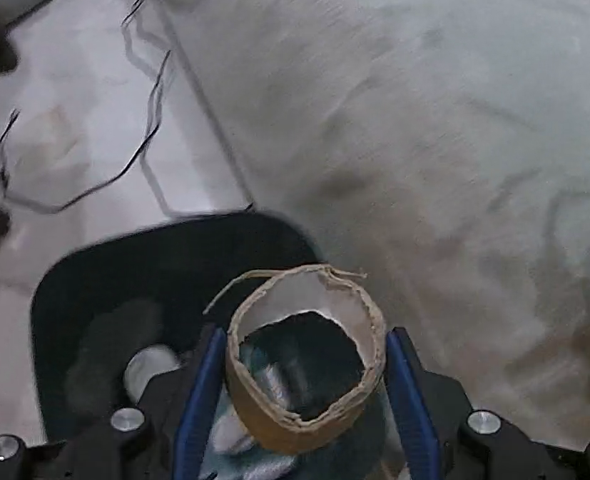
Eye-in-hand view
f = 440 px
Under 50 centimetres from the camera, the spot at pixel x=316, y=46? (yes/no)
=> yes
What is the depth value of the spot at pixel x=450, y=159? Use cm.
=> around 24 centimetres
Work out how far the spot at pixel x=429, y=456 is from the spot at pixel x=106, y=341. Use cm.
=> around 40 centimetres
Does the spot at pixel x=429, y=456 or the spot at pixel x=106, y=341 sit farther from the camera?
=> the spot at pixel x=106, y=341
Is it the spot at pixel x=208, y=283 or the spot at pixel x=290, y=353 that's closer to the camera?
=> the spot at pixel x=208, y=283
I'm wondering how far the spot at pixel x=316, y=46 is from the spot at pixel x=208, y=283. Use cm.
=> around 23 centimetres
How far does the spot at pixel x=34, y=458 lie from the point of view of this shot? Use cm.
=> around 7 centimetres
